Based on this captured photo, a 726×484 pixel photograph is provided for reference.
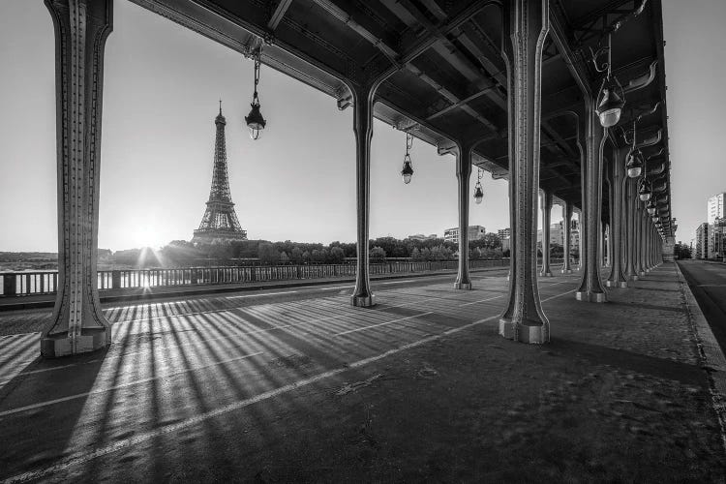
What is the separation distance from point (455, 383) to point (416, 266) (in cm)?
2331

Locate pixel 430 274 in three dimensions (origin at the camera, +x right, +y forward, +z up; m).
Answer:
(5.66, 23.58, -2.73)

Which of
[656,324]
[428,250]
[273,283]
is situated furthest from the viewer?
[428,250]

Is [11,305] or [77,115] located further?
[11,305]

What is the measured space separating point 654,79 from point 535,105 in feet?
26.0

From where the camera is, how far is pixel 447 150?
547 inches

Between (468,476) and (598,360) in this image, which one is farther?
(598,360)

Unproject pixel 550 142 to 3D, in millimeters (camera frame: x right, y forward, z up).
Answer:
(9206, 13781, 4877)

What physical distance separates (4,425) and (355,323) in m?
4.87

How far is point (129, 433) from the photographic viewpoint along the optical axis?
238 centimetres

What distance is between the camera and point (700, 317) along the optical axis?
6785 mm

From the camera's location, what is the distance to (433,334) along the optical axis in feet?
17.6

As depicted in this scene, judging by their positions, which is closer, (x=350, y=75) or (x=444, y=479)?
(x=444, y=479)

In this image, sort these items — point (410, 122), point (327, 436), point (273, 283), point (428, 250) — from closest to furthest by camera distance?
point (327, 436)
point (410, 122)
point (273, 283)
point (428, 250)

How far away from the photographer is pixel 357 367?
3770 mm

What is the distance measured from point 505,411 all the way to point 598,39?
384 inches

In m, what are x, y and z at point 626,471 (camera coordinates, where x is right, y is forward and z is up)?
(1.79, 1.90, -1.56)

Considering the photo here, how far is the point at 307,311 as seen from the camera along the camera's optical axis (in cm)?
785

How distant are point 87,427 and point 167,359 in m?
1.70

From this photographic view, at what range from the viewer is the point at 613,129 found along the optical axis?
12.2m

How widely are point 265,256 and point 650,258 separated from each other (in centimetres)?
5819

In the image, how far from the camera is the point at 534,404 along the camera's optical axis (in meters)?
2.79

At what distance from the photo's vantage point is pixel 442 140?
1397 cm
